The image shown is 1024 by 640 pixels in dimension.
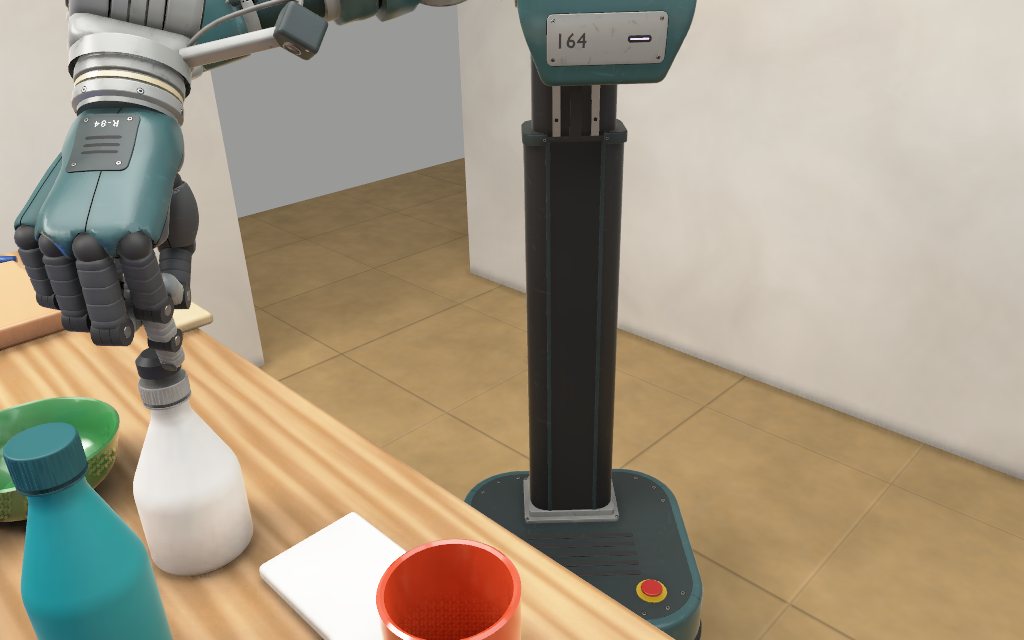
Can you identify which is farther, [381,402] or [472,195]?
[472,195]

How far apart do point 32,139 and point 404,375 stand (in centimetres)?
110.8

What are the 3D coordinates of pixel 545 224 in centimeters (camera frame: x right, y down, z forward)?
(4.9, -13.9, 113.9)

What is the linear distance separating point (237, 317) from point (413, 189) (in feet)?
6.251

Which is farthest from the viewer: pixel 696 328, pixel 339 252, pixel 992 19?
pixel 339 252

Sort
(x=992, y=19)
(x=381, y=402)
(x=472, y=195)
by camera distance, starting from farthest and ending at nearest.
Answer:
(x=472, y=195) → (x=381, y=402) → (x=992, y=19)

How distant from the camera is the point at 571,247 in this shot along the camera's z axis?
3.789 ft

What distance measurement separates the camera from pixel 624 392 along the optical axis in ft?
7.261

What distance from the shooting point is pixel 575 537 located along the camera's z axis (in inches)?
52.57

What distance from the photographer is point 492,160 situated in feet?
8.967

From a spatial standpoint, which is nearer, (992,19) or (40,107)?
(992,19)

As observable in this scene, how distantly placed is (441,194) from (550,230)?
2893 millimetres

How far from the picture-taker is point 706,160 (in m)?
2.136

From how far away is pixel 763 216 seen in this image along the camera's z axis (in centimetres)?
207.1

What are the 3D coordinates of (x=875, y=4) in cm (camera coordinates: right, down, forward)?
(79.6, -69.1, 171.2)

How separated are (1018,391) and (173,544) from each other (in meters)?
1.854

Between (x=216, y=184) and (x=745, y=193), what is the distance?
1428 mm

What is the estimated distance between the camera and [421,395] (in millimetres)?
2223

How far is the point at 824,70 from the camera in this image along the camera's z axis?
72.25 inches

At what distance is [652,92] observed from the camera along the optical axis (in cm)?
218.5

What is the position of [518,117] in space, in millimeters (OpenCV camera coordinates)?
(21, -668, 2577)

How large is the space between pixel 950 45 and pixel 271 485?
1.660 metres

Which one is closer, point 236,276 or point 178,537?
point 178,537
